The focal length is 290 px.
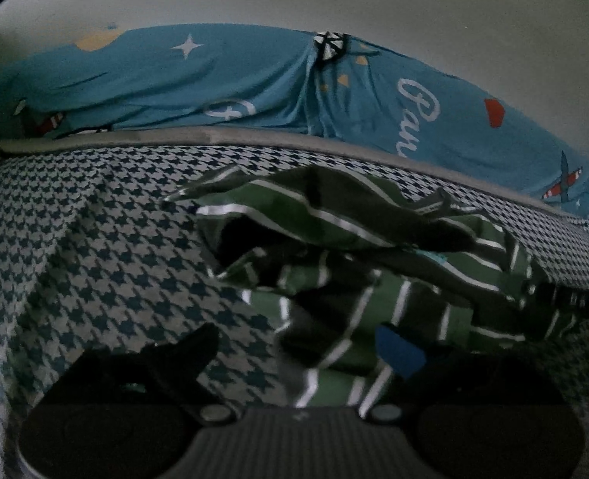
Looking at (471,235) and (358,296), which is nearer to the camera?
(358,296)

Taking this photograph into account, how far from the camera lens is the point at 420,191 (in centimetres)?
36.4

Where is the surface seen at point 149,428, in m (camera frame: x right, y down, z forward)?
(-0.034, 0.043, 0.050)

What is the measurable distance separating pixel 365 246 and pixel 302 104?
0.818 feet

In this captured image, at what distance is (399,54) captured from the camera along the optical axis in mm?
378

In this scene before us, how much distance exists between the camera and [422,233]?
0.807 ft

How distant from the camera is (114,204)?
0.26 metres

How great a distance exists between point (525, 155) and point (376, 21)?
0.39 meters

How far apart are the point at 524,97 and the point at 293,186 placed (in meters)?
0.62

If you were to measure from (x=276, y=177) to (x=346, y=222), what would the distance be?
61mm

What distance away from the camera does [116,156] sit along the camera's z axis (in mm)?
321

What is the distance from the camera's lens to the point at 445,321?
20.7cm

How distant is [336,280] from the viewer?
0.692 ft

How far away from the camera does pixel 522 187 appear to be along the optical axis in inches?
18.08

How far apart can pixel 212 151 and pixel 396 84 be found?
286mm

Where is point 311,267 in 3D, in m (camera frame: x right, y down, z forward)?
(0.012, 0.020, 0.208)

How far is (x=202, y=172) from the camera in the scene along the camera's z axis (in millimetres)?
311

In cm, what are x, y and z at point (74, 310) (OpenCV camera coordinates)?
(-16.9, 5.1, 17.0)

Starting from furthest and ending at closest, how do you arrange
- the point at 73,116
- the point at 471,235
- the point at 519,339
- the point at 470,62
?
1. the point at 470,62
2. the point at 73,116
3. the point at 471,235
4. the point at 519,339

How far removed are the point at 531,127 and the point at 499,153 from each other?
0.421 ft

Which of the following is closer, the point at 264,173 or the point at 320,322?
the point at 320,322

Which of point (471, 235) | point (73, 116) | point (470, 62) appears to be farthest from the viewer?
point (470, 62)

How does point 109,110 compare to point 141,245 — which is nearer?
point 141,245
